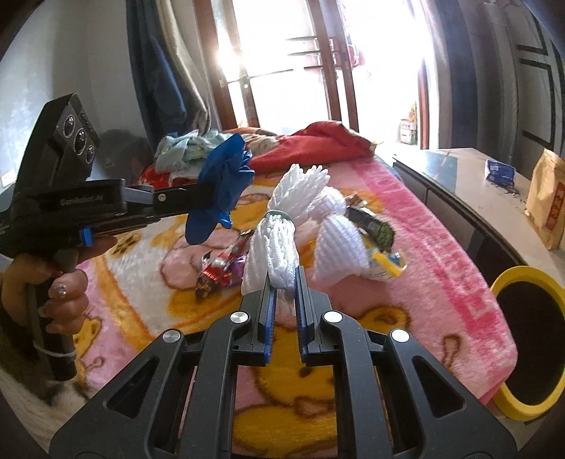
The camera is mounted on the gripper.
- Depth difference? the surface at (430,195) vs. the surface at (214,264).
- 44 cm
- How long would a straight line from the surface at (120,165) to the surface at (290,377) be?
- 159 cm
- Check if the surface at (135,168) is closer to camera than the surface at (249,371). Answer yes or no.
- no
